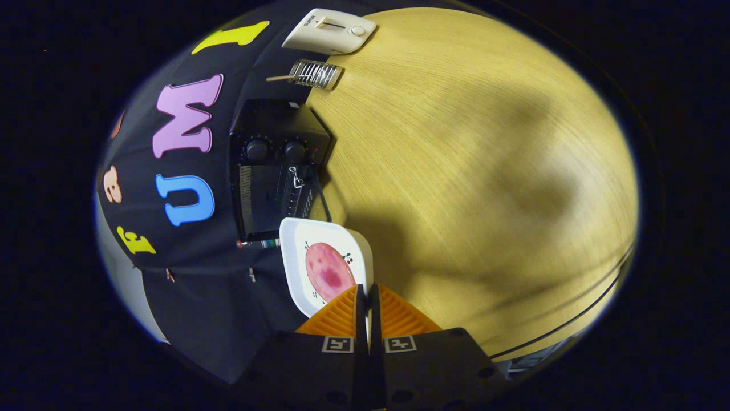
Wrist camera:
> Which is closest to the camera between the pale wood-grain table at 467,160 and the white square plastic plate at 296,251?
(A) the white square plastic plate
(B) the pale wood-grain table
B
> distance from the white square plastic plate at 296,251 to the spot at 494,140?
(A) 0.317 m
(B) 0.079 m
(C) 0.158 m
A
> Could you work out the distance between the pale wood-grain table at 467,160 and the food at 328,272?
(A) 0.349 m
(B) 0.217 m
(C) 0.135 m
B
